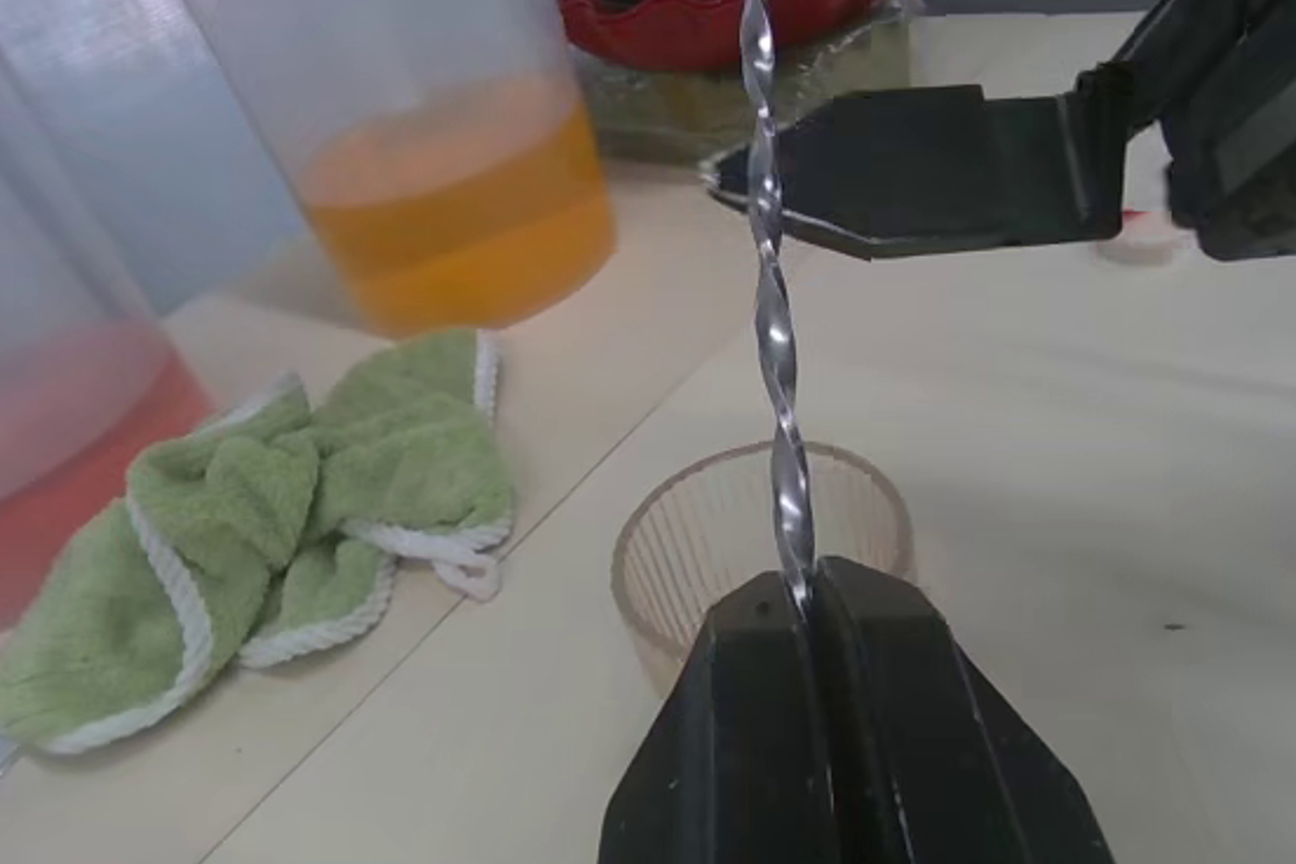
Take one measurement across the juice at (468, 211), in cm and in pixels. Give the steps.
Real span: about 14.3 cm
Opposite edges: (334, 259), (598, 166)
Span in pixels = sqrt((598 - 334)^2 + (259 - 166)^2) = 280 px
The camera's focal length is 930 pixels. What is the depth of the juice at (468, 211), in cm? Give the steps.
Depth = focal length * real span / span in pixels = 930 * 14.3 / 280 = 47.5 cm
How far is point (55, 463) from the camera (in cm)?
36.7
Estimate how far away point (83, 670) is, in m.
0.323
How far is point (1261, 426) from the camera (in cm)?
31.6
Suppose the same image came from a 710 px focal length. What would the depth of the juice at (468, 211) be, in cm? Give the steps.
Depth = focal length * real span / span in pixels = 710 * 14.3 / 280 = 36.3 cm
